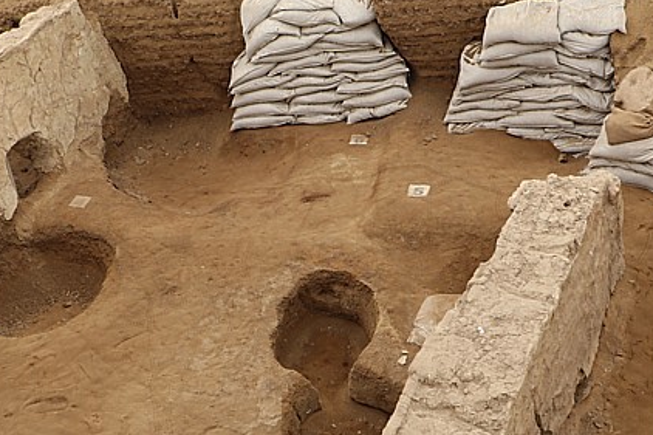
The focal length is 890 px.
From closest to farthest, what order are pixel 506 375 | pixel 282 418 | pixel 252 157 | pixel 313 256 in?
pixel 506 375
pixel 282 418
pixel 313 256
pixel 252 157

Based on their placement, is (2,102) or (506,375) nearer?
(506,375)

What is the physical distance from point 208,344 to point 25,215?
7.78 feet

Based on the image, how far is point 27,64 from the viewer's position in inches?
298

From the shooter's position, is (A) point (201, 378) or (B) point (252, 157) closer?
(A) point (201, 378)

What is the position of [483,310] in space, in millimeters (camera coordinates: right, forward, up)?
(791, 4503, -472)

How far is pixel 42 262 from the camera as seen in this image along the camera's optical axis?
7.39m

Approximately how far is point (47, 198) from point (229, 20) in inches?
98.8

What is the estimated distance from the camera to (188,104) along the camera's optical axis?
915 centimetres

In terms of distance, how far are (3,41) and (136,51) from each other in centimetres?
148

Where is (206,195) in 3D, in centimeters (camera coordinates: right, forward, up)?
(-109, 803, 19)

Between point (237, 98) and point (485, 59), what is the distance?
238 cm

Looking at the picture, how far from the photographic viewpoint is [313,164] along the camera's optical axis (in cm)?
797

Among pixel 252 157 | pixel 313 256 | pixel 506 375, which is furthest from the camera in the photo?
pixel 252 157

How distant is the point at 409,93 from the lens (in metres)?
8.41

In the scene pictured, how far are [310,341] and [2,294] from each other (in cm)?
263

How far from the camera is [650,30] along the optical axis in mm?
7413

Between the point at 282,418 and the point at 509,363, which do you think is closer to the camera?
the point at 509,363

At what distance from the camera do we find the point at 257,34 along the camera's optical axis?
8.19 meters

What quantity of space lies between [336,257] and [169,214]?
1.68 metres

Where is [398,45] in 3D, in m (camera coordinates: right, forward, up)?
(0.65, 8.31, 1.57)

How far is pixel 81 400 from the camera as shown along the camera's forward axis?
18.8 ft

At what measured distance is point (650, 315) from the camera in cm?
608
